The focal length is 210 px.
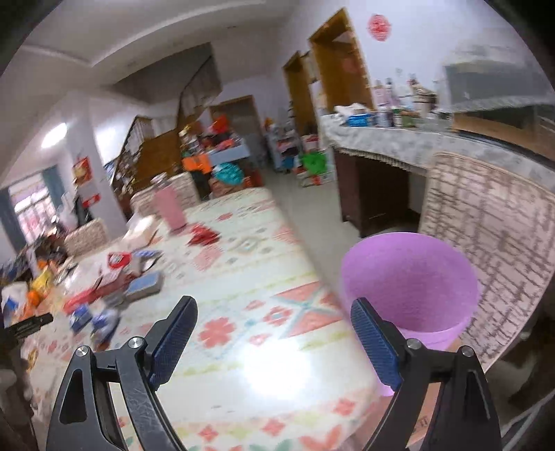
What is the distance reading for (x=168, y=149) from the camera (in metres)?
3.50

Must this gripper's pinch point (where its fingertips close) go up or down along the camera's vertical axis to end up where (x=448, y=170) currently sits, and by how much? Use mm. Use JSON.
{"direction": "up", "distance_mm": 206}

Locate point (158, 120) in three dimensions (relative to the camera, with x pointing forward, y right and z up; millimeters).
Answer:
(4260, -2959, 3046)

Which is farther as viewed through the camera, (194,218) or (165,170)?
(165,170)

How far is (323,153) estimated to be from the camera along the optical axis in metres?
3.05

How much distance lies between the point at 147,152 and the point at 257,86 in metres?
2.92

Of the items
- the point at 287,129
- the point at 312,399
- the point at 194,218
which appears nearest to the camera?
the point at 312,399

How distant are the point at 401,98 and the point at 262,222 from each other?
5.235 ft

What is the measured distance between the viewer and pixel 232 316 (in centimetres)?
28.4

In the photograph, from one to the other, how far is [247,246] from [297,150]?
12.841ft

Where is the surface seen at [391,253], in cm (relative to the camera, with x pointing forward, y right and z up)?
(32.9, 20.3, -2.3)

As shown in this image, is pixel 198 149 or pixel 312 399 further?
pixel 198 149

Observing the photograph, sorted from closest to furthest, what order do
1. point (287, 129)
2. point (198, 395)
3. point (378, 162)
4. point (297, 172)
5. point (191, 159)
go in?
point (198, 395), point (378, 162), point (191, 159), point (297, 172), point (287, 129)

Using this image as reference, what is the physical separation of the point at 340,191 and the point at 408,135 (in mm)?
1046

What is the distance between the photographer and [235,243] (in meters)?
0.47

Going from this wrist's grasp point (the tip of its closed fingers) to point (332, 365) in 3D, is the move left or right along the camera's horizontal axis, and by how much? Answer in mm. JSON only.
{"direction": "right", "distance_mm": 59}

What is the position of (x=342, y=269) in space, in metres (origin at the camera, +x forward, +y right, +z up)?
(0.277, 0.093, -0.040)

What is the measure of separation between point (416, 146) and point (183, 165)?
8.793ft

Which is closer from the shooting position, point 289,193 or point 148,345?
point 148,345

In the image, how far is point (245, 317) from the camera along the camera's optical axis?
27.6 centimetres

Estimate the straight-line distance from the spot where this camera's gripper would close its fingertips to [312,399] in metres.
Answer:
0.13

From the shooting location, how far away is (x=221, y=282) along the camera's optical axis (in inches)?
14.07

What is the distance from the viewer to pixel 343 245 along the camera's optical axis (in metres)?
1.66

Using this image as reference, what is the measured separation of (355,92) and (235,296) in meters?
2.98

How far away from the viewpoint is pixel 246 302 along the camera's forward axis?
0.30 m

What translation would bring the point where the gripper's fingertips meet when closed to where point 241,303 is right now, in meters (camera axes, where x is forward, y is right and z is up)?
(0.176, -0.050, -0.058)

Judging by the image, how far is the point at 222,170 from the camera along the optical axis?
261.7 centimetres
